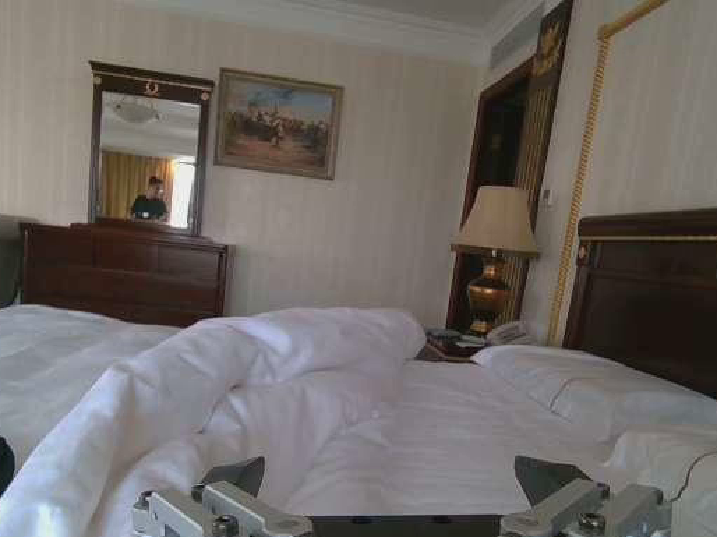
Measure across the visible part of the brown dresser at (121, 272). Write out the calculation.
Real span ≈ 114.1 cm
Edges: (22, 260), (226, 286)
Apparent span = sqrt((226 - 22)^2 + (286 - 260)^2) = 206 px
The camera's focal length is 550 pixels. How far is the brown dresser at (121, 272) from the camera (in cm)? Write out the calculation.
Depth = focal length * real span / apparent span = 550 * 114.1 / 206 = 304.6 cm
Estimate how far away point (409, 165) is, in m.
3.79
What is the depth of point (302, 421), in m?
0.65
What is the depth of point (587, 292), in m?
2.15
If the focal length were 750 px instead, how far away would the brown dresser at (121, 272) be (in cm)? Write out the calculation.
Depth = focal length * real span / apparent span = 750 * 114.1 / 206 = 415.4 cm
